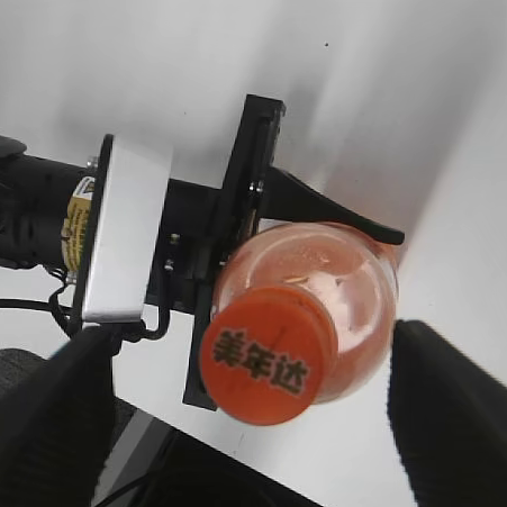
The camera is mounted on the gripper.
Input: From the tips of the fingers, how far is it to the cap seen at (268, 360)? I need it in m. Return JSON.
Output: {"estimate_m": 0.004}
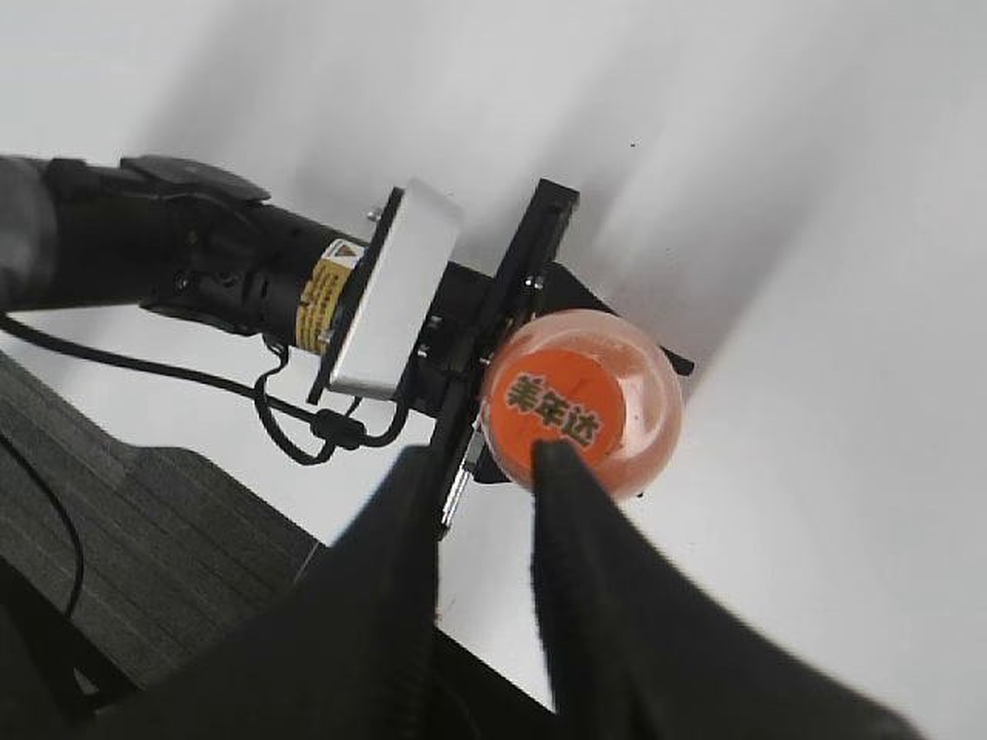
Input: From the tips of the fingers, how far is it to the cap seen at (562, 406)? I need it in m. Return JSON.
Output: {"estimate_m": 0.051}
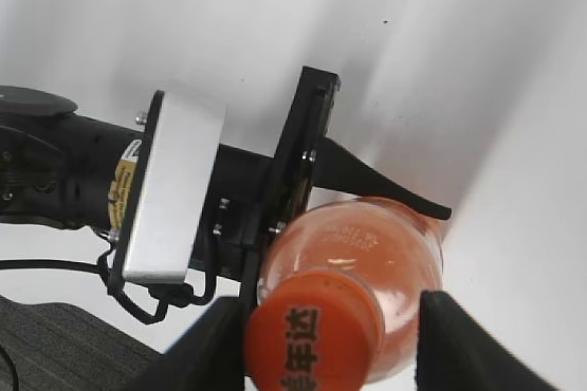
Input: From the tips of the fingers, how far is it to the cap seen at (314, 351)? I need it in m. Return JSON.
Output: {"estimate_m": 0.011}
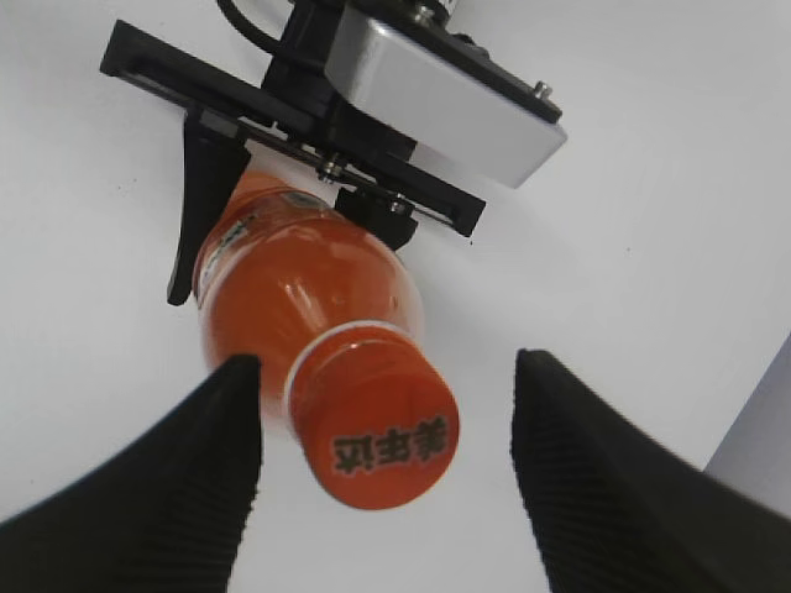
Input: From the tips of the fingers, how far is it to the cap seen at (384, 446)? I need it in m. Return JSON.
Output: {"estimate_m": 0.014}
